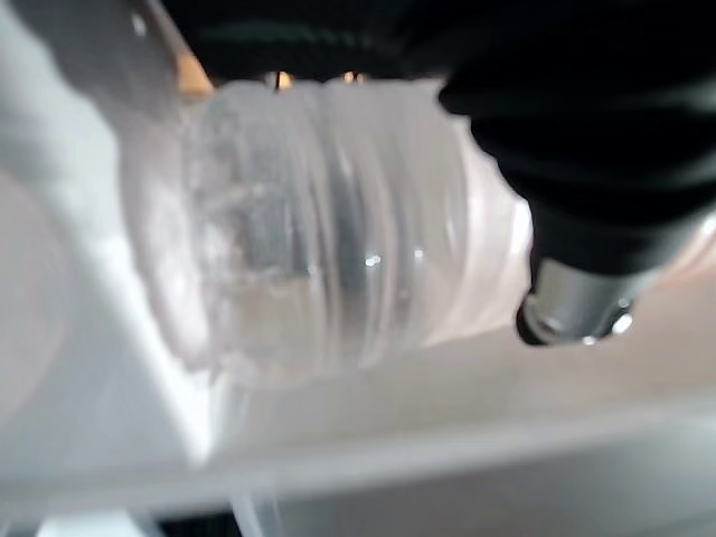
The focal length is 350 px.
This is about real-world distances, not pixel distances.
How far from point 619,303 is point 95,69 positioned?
0.604 feet

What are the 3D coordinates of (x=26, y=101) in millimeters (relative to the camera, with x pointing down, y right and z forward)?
(-65, -117, 121)

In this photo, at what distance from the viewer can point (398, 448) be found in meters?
0.14

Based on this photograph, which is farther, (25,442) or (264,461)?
(264,461)

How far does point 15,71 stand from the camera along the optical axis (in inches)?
4.54

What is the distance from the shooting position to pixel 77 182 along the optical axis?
0.14 meters

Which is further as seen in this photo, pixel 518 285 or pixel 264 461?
pixel 264 461

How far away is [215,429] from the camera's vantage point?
0.16 metres

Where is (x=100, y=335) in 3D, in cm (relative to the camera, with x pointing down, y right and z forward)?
(2.2, -12.1, 16.2)

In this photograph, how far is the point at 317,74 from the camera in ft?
0.53

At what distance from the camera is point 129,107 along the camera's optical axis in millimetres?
141

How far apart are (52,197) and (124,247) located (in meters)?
0.03

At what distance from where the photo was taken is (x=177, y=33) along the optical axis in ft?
0.49

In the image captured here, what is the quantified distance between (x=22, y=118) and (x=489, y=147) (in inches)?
6.22

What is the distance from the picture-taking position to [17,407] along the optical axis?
0.15 metres

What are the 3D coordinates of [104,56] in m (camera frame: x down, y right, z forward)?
(-0.086, -0.096, 0.131)

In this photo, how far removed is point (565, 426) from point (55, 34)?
0.793 ft

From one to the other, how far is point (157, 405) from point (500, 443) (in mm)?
142

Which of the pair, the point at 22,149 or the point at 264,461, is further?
the point at 264,461

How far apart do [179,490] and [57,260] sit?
0.11 m

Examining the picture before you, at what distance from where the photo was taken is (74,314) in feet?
0.52
